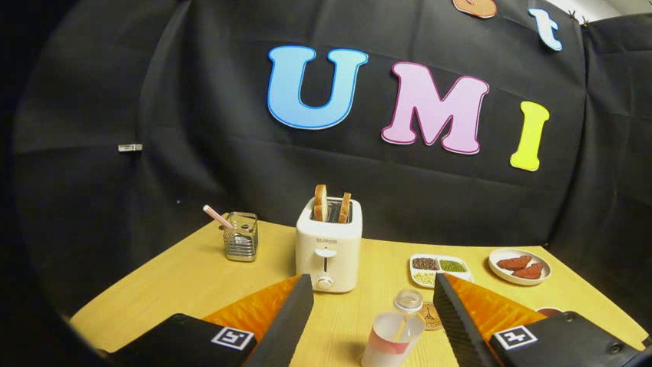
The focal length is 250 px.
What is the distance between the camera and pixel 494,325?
7.0 centimetres

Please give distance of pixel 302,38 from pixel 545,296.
115.9 centimetres

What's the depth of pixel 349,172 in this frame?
79.2 centimetres

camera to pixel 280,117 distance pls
76.6 centimetres

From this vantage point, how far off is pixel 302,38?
72.6 centimetres

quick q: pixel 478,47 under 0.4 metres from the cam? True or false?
false

